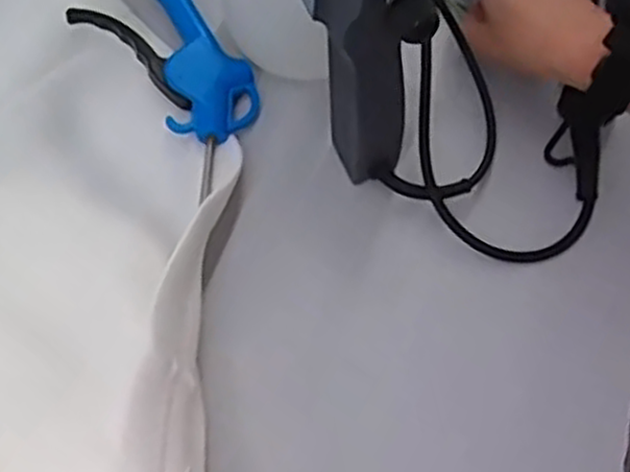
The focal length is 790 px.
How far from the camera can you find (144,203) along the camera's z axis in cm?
48.9

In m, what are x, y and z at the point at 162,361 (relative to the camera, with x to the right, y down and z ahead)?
(-0.071, 0.058, 0.371)

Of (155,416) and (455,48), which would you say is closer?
(155,416)

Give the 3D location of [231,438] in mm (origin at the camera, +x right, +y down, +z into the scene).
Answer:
(-46, 109, 439)

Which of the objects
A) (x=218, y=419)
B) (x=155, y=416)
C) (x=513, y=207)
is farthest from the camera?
(x=513, y=207)

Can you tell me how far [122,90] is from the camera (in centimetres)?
51.9

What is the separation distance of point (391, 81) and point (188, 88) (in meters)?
0.144

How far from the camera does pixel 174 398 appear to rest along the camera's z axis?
37.5 cm

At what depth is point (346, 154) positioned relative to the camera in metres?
0.498

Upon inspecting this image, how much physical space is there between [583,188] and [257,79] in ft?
0.749

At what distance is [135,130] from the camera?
0.508m

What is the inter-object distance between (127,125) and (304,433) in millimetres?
222

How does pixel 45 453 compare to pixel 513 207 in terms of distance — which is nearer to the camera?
pixel 45 453

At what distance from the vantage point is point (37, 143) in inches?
19.67

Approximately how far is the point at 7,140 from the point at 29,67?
0.199 ft

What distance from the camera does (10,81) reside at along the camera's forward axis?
525 mm

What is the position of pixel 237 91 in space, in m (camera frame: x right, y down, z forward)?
(-0.052, -0.096, 0.524)

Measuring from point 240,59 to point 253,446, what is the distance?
9.96 inches

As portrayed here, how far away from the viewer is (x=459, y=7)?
57.9cm

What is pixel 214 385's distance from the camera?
44.4 cm

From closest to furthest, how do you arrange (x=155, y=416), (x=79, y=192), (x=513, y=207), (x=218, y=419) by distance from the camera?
(x=155, y=416) → (x=218, y=419) → (x=79, y=192) → (x=513, y=207)

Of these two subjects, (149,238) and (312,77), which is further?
(312,77)

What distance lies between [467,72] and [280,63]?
0.411ft
